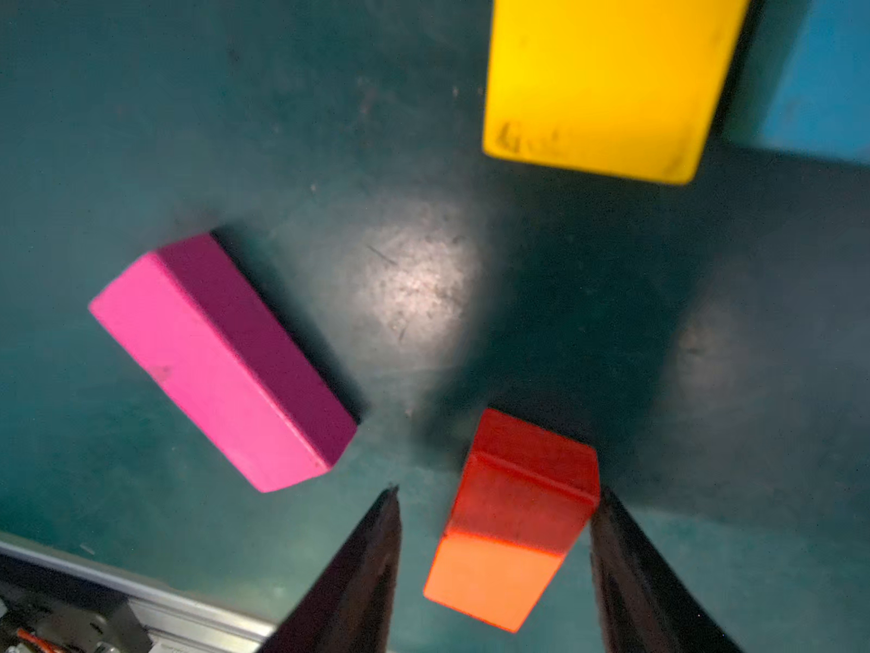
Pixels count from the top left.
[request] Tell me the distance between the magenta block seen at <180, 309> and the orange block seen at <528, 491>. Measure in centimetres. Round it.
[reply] 8
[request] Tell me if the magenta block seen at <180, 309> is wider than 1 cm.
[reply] yes
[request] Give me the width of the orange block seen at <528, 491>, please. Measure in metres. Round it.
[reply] 0.03
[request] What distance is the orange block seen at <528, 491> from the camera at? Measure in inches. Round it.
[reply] 3
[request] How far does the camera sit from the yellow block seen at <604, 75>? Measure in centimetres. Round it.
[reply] 5
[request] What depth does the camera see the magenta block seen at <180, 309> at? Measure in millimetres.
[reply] 79
